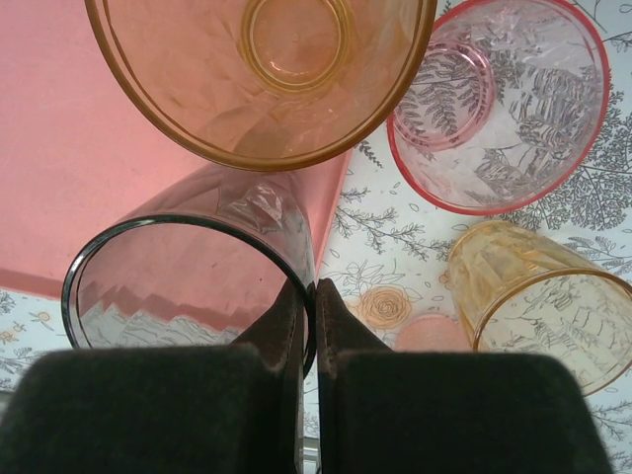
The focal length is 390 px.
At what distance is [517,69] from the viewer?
0.734 ft

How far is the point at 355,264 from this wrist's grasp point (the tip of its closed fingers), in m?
0.132

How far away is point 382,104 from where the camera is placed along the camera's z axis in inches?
4.03

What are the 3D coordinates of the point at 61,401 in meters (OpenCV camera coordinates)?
(-0.022, 0.014, 0.033)

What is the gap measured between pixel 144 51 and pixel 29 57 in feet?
0.592

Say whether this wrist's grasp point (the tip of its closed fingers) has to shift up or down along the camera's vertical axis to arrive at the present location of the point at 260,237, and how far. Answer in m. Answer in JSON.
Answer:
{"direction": "up", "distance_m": 0.018}

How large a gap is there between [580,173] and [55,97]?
0.331 m

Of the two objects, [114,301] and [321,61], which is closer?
[114,301]

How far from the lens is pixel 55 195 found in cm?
25.9

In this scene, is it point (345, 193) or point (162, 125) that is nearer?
point (162, 125)

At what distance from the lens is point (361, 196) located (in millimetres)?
257

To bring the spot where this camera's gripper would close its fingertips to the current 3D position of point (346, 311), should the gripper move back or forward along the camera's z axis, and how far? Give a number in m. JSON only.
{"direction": "back", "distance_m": 0.044}

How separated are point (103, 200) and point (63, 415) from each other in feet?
0.859

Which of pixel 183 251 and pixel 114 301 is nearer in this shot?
pixel 114 301

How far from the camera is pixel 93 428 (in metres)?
0.031

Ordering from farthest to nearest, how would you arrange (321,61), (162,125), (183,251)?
1. (321,61)
2. (183,251)
3. (162,125)

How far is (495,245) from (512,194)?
5.9cm

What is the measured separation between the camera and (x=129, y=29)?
3.91 inches

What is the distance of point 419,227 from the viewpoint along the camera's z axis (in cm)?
26.6

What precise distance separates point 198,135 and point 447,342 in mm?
222

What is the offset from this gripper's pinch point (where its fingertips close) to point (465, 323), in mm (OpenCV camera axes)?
(82, 29, 62)

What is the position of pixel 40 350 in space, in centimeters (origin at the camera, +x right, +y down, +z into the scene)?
(-22.9, 9.5, 31.9)

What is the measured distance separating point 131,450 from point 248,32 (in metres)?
0.225

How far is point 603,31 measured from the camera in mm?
215

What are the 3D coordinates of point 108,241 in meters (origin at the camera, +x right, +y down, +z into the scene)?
(-0.068, 0.002, 0.124)

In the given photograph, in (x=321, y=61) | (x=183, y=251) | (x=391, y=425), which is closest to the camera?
(x=391, y=425)

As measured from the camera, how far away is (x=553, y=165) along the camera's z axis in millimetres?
165
